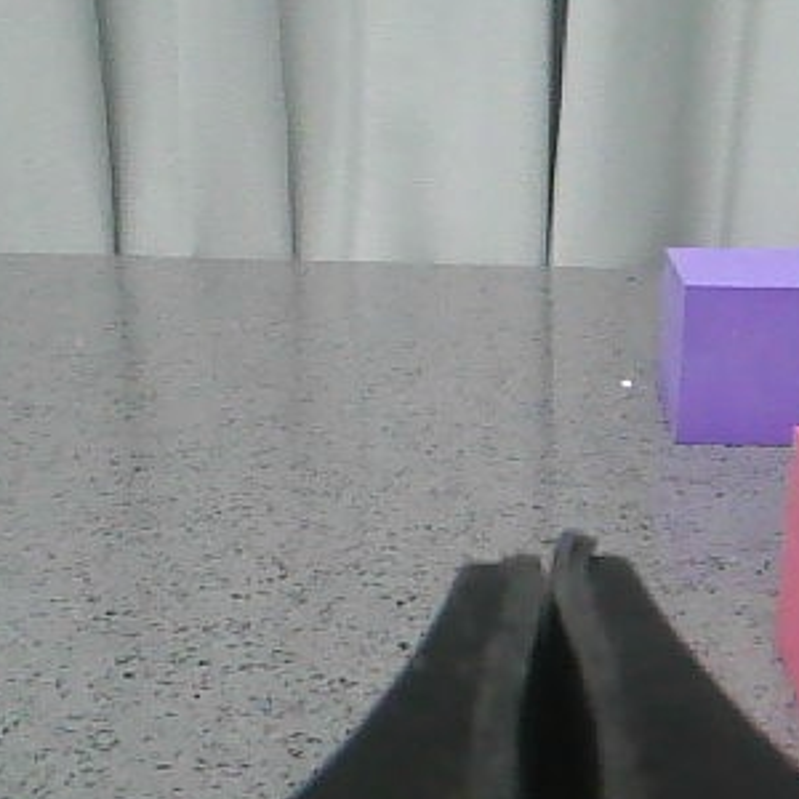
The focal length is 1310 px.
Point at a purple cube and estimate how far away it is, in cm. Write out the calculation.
Position in the image: (757, 323)
Edge pixels: (757, 249), (757, 443)
Size in the image = 443 − 249 = 194 px
Physical size ≈ 7.3 cm
Depth = focal length × physical size / size in the image = 1310 × 7.3 / 194 = 49.3 cm
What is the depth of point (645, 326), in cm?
62.0
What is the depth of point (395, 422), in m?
0.49
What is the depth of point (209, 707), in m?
0.31
